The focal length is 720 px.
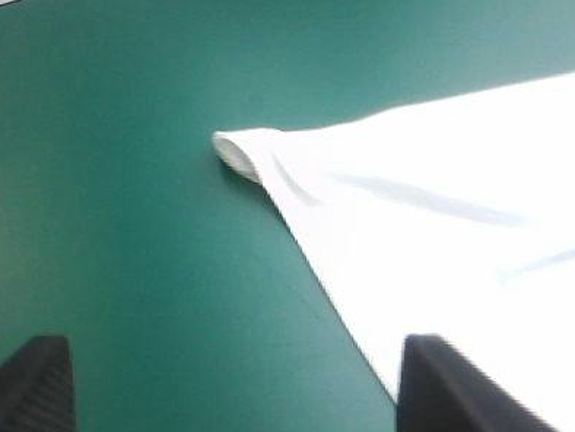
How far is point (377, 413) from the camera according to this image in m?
0.397

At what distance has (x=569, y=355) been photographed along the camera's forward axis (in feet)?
1.311

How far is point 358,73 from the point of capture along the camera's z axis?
475 mm

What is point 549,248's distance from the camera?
421 mm

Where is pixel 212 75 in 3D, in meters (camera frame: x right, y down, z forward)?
(-0.051, -0.096, 0.487)

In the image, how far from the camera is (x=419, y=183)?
1.441 ft

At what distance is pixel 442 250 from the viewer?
427 mm

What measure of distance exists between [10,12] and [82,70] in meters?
0.084

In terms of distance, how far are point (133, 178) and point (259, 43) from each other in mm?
128

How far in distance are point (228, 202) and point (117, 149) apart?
0.087m

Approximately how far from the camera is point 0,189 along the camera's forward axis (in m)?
0.472

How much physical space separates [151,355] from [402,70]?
0.240 m

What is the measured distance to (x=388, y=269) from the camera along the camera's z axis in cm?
42.6

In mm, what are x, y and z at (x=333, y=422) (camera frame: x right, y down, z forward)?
(24, 112, 398)

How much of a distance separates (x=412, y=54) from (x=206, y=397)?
0.829 feet

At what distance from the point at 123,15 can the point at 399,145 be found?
223 millimetres

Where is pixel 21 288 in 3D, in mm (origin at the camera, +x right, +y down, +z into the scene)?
(-167, 46, 445)

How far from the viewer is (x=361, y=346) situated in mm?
411
